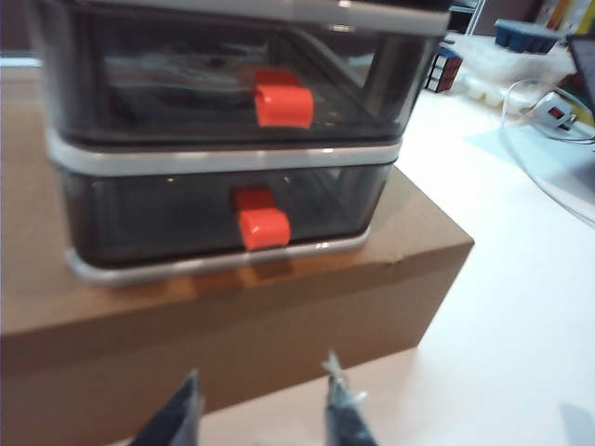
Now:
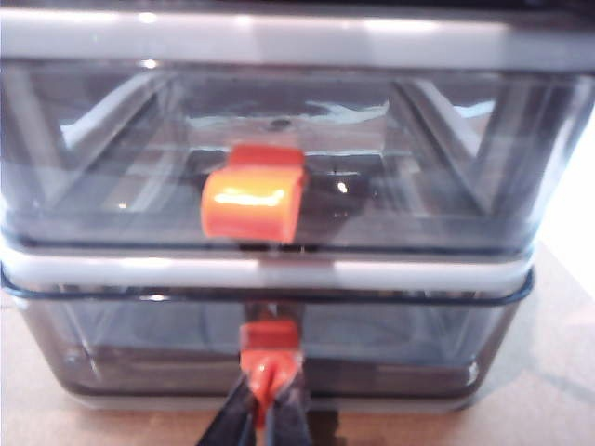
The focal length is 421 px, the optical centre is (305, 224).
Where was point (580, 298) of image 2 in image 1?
[406, 179]
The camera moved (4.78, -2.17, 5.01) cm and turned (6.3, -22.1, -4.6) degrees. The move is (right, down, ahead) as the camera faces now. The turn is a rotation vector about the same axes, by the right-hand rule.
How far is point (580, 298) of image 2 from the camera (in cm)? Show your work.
Match in image 1: (406, 179)
Lens distortion: small
Without the rotation = (406, 179) rotated by (-6.3, 22.1, 4.6) degrees = (607, 239)
Parallax in y = 239 - 298 = -59 px
Pixels from centre = 239 - 224 = 15 px
Depth = (focal length * move down - pixels from centre * move ahead) / parallax = (421 * (-2.17) - 15 * 5.01) / (-59) = (-913.57 - 75.15) / (-59) = -988.72 / (-59) = 16.8 cm
